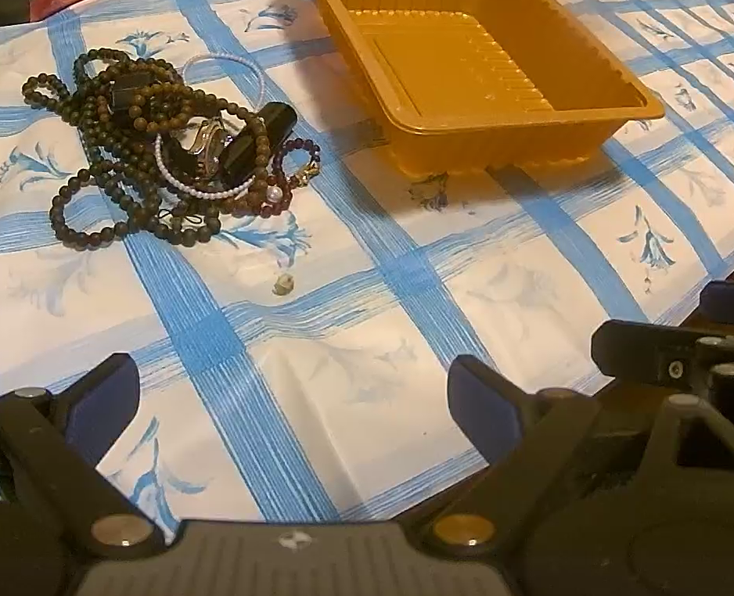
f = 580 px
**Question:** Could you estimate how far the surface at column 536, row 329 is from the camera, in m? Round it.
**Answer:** 0.31 metres

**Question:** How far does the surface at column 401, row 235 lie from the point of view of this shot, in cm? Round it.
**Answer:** 33 centimetres

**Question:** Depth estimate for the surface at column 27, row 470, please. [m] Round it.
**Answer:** 0.07 metres

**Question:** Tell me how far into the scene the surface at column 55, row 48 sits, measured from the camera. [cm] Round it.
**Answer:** 38 centimetres

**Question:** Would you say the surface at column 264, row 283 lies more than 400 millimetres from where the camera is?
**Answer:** no

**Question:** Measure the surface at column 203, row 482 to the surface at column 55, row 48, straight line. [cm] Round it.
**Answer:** 35 centimetres

